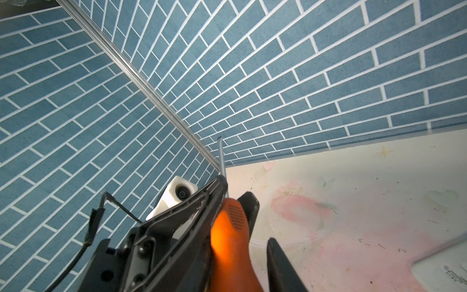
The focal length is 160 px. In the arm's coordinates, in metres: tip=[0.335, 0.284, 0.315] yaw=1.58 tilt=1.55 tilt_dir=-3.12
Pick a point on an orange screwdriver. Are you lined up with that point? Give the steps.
Orange screwdriver: at (231, 227)
Where the gripper would land if it went straight down: (235, 247)
Offset right in the image ≈ 0.006 m, after correcting for the viewing angle (in raw pixels, the point is left of the landing spot)
Offset up in the image ≈ 0.001 m
Image right, in the arm's axes = (cos(yaw), sin(yaw)) = (cos(1.58), sin(1.58)) = (-0.009, 1.000)
Image up, in the arm's axes = (-sin(yaw), cos(yaw)) = (-1.000, -0.009)
Move = offset right · image right + offset up · image up = 0.006 · (-0.009, 1.000) + 0.001 · (-1.000, -0.009) = (-0.001, 0.006) m
Goal = tip + move = (0.335, 0.284) + (-0.001, 0.006) = (0.334, 0.290) m
Length of the move = √((-0.001)² + 0.006²) = 0.006 m
Lined up (within 0.02 m)? 0.006 < 0.02, so yes
